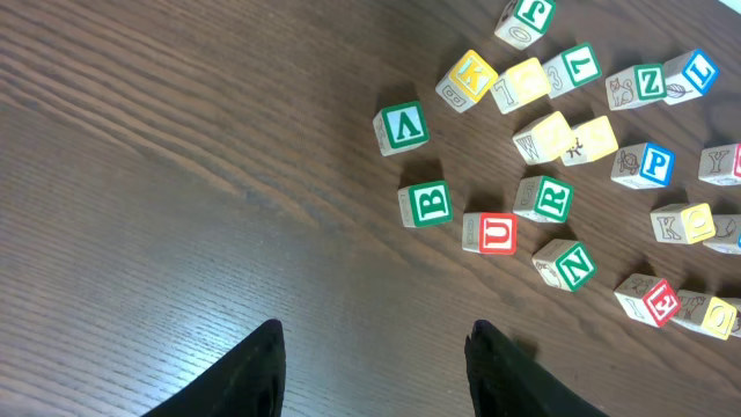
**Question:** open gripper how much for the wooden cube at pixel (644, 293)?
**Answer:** 4.3 cm

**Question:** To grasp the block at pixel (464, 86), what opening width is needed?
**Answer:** 4.0 cm

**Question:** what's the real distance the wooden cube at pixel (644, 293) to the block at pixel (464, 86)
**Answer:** 22.6 cm

